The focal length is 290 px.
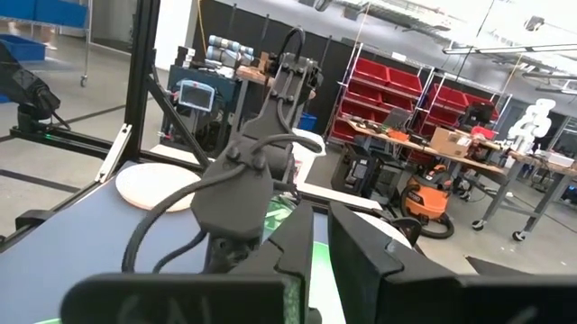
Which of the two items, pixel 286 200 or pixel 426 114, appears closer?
pixel 286 200

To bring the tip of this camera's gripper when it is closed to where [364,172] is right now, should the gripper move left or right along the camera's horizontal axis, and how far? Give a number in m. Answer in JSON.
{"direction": "right", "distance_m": 0.765}

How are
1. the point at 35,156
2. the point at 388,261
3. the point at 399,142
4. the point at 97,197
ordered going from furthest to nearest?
1. the point at 399,142
2. the point at 35,156
3. the point at 97,197
4. the point at 388,261

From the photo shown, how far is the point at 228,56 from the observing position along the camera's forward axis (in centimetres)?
249.0

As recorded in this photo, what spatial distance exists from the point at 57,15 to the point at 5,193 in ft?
9.147

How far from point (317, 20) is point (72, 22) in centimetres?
329.5

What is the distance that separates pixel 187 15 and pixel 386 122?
301.1cm

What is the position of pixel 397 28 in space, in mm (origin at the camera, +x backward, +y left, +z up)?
(-4596, -1710, 2157)

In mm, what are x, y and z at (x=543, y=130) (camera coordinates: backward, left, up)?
(-3105, -2729, 368)

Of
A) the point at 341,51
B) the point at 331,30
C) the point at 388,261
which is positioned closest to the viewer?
the point at 388,261

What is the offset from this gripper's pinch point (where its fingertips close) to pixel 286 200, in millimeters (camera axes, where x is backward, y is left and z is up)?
(-658, 18, -76)

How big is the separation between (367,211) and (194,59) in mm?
2227

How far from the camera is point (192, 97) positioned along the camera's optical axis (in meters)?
2.389

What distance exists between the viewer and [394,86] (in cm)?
414.4

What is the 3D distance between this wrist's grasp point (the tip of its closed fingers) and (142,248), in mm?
457

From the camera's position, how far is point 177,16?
12.979 feet

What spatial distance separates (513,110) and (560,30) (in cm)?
123.8

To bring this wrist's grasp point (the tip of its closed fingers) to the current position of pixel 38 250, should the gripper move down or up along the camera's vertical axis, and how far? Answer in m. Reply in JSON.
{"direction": "down", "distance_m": 0.104}

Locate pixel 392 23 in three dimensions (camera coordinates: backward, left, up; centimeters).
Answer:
(-456.2, -162.7, 221.2)

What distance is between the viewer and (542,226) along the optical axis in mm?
4426

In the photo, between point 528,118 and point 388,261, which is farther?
point 528,118

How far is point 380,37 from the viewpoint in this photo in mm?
4597

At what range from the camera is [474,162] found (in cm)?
318.8

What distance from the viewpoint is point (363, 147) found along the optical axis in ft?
11.200

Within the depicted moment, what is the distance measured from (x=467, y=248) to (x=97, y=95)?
465.1 centimetres

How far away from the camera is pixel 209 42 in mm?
2423

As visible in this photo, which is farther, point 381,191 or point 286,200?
point 381,191
